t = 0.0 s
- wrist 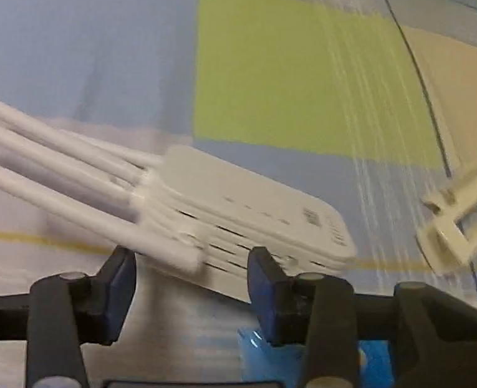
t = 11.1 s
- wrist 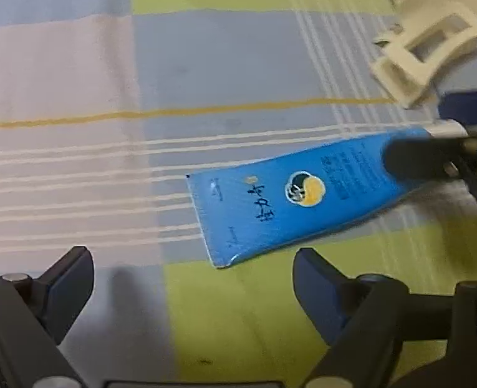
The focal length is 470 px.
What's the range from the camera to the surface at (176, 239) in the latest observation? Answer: 20.1 cm
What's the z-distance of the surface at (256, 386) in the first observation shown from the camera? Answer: 6.6 cm
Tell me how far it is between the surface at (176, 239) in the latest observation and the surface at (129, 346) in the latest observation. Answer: 5.1 cm
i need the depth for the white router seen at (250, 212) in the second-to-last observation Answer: 19.3 cm
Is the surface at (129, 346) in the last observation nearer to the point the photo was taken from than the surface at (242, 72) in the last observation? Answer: yes
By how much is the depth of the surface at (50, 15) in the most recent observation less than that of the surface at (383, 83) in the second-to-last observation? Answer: 8.0 cm
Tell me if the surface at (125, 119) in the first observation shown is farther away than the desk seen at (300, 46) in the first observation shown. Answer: no
